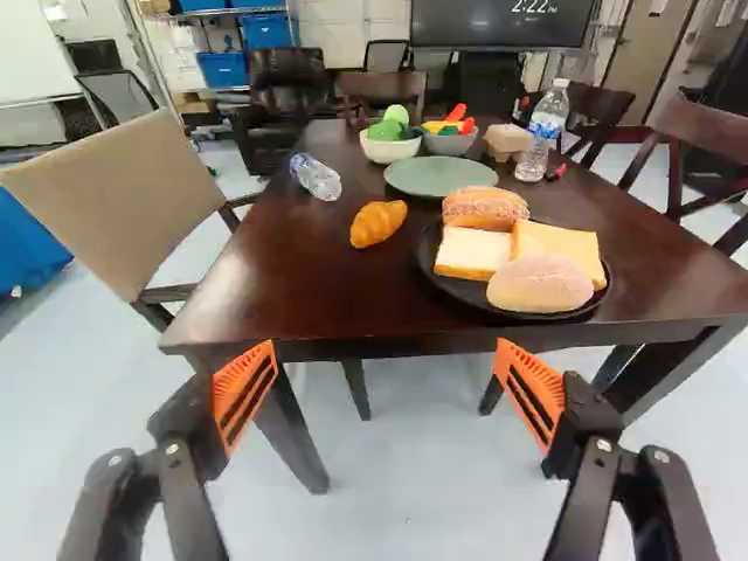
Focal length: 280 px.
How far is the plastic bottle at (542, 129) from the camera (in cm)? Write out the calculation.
Real size ≈ 6.3 cm
Edge pixels: (529, 125), (559, 135)
Size in the image = sqrt((559 - 529)^2 + (135 - 125)^2) = 32 px
Distance = focal length * real size / size in the image = 280 * 6.3 / 32 = 55.1 cm
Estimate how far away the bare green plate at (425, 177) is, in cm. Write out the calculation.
Real size ≈ 25.0 cm
Edge pixels: (385, 177), (498, 177)
Size in the image = 498 - 385 = 113 px
Distance = focal length * real size / size in the image = 280 * 25.0 / 113 = 61.9 cm
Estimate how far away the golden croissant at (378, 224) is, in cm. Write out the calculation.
Real size ≈ 6.7 cm
Edge pixels: (378, 201), (378, 242)
Size in the image = 242 - 201 = 41 px
Distance = focal length * real size / size in the image = 280 * 6.7 / 41 = 45.8 cm
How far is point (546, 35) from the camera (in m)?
2.426
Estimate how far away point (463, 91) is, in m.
2.817
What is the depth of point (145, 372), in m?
1.066
